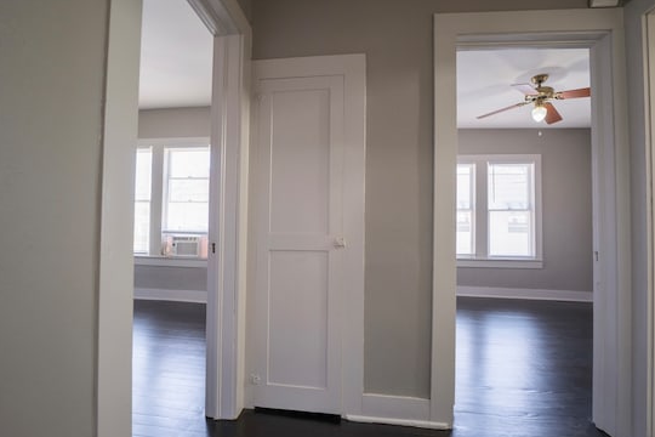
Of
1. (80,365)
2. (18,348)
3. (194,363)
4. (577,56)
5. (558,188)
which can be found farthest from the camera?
(558,188)

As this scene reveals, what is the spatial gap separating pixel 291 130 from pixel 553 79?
11.0ft

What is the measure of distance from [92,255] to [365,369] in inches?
61.3

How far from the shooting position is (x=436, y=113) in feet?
6.25

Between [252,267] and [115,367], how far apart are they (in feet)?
3.56

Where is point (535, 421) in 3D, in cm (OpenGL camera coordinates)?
(120, -117, -194)

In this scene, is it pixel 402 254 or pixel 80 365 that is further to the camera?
pixel 402 254

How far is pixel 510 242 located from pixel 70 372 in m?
5.97

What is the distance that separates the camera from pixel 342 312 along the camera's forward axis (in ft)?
6.46

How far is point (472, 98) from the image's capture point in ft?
14.2

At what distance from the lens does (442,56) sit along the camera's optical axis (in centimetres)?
191

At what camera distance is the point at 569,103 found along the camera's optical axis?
4.40 metres

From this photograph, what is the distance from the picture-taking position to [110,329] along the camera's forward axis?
0.98m

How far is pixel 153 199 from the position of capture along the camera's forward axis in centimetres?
508

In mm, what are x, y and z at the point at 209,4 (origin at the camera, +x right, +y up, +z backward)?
(-602, 1088, -1698)

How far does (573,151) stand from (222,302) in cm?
589

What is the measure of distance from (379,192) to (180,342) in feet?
8.07

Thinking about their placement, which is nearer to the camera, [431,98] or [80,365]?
[80,365]

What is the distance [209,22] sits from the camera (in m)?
1.84

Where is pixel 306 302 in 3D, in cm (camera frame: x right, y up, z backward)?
(-13, -51, -202)

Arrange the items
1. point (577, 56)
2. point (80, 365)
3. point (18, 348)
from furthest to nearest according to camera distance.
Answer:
point (577, 56) > point (80, 365) > point (18, 348)

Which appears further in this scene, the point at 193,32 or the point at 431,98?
the point at 193,32

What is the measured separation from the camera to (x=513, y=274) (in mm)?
5451
